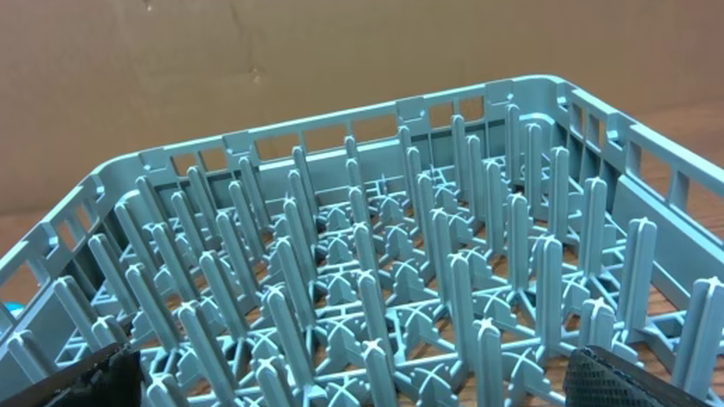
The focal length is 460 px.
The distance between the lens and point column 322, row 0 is 20.8 inches.
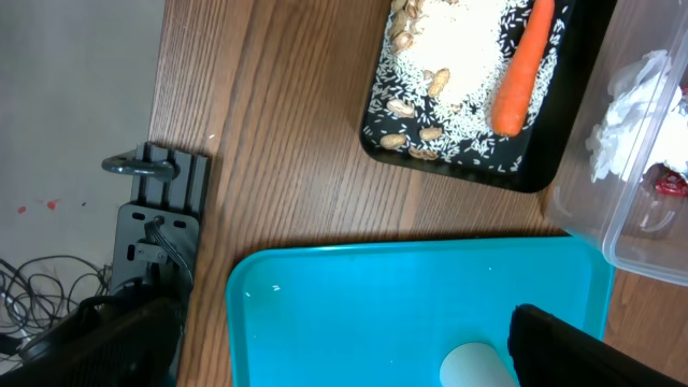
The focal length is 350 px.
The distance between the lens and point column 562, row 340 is 2.9 inches.
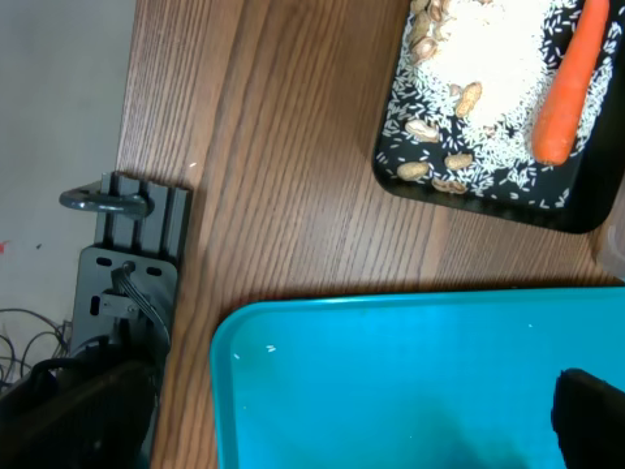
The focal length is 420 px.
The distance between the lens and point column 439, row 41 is 11.9 inches.
